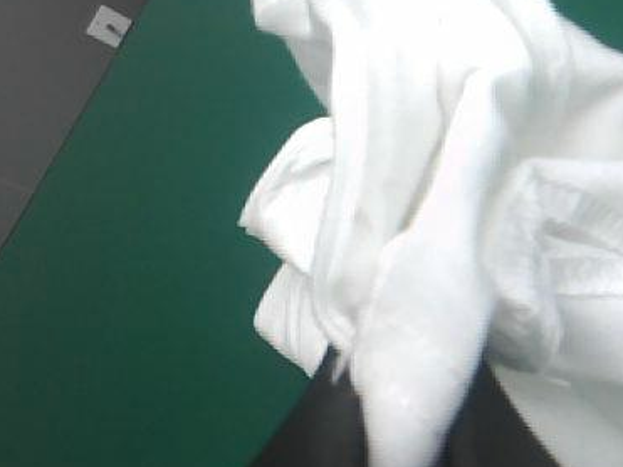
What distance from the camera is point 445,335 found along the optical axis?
10.2 cm

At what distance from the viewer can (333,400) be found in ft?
0.325

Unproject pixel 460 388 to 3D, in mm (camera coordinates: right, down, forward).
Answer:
(18, 19, 100)

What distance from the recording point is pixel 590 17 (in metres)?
0.366

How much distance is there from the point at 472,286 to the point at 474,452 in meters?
0.025

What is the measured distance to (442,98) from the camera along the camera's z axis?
4.86 inches

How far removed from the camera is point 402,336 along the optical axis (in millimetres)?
103

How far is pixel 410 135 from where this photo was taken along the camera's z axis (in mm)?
122

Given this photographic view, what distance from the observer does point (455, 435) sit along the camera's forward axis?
0.092 m

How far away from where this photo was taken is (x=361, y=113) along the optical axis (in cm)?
12.3

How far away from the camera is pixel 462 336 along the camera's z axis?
0.102 meters

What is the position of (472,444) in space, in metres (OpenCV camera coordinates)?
(0.017, 0.023, 0.089)

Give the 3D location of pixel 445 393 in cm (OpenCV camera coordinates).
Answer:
(1.6, 1.9, 9.9)
